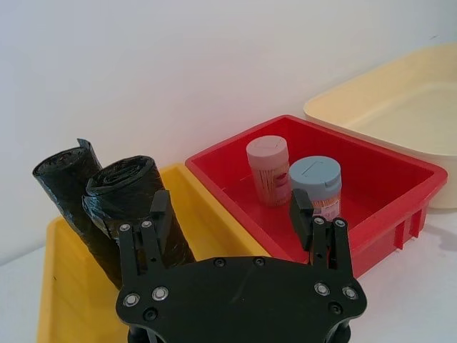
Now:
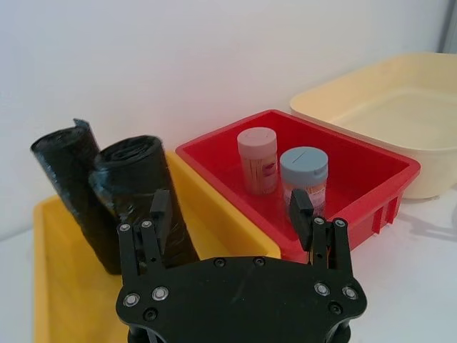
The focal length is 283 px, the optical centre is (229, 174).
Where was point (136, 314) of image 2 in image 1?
on the gripper
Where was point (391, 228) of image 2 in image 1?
[417, 242]
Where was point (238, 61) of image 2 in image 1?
[249, 67]
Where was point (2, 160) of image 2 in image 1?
[21, 178]
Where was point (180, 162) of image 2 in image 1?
[188, 175]
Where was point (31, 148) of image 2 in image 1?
[33, 172]
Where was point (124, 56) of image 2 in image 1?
[132, 70]
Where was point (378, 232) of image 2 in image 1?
[401, 247]
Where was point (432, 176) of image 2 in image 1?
out of view
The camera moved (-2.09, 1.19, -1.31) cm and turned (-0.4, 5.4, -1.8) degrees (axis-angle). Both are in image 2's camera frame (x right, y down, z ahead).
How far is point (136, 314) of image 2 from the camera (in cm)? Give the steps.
Same point in image 1: it moves with the camera, so can't triangulate
Estimated depth ≈ 9.3 cm
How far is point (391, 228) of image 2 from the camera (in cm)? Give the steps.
Same point in image 1: (417, 242)
Lens distortion: small
Without the rotation = (417, 242) rotated by (0.4, -5.4, 1.8) degrees = (378, 241)
Shift in x = 378 − 391 = -13 px
Pixels from centre = 378 − 229 = 149 px
Depth = (focal length × move right − pixels from centre × move ahead) ÷ shift = (283 × (-2.09) − 149 × (-1.31)) ÷ (-13) = (-591.47 − (-195.19)) ÷ (-13) = -396.28 ÷ (-13) = 30.5 cm
